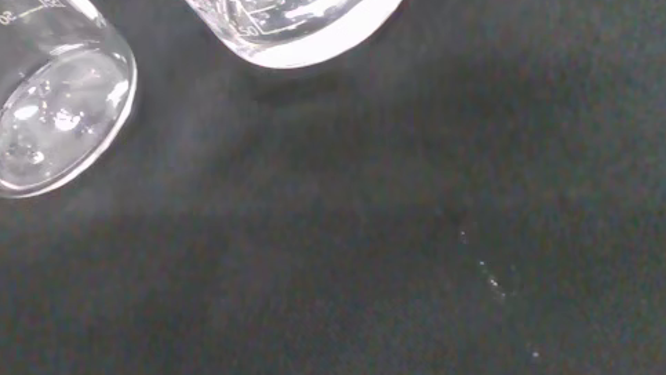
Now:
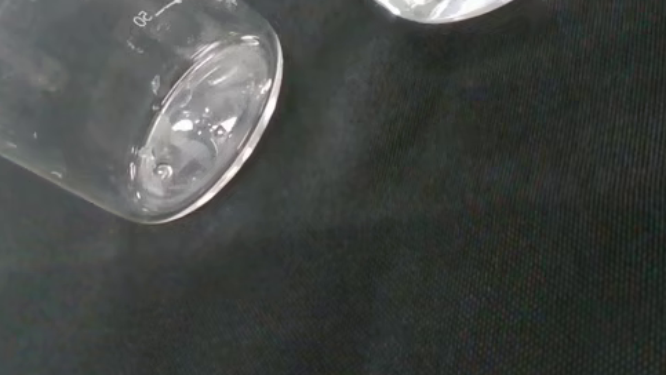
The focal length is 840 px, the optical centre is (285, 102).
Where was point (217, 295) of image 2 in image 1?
[79, 259]
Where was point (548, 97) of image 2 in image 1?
[346, 136]
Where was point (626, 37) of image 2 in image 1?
[399, 103]
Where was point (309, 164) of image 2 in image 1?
[161, 162]
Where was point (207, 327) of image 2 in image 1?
[71, 284]
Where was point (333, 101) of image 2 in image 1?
[181, 114]
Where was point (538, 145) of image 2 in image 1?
[338, 169]
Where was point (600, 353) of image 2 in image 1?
[369, 306]
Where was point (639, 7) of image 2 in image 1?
[408, 83]
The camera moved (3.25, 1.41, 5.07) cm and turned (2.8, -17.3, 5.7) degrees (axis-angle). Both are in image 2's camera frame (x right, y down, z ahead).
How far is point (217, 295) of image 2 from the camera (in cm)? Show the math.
Same point in image 1: (79, 259)
Lens distortion: small
Without the rotation = (79, 259) rotated by (-2.8, 17.3, -5.7) degrees = (354, 305)
Disparity in x = 354 − 217 = 137 px
Pixels from centre = 354 − 285 = 69 px
Depth = (focal length × move right − pixels from centre × move ahead) ÷ disparity = (840 × 3.25 − 69 × 5.07) ÷ 137 = (2730 − 349.83) ÷ 137 = 2380.17 ÷ 137 = 17.4 cm
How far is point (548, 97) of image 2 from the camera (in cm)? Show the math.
Same point in image 1: (346, 136)
Lens distortion: small
Without the rotation = (346, 136) rotated by (-2.8, 17.3, -5.7) degrees = (621, 161)
Disparity in x = 621 − 548 = 73 px
Pixels from centre = 621 − 285 = 336 px
Depth = (focal length × move right − pixels from centre × move ahead) ÷ disparity = (840 × 3.25 − 336 × 5.07) ÷ 73 = (2730 − 1703.52) ÷ 73 = 1026.48 ÷ 73 = 14.1 cm
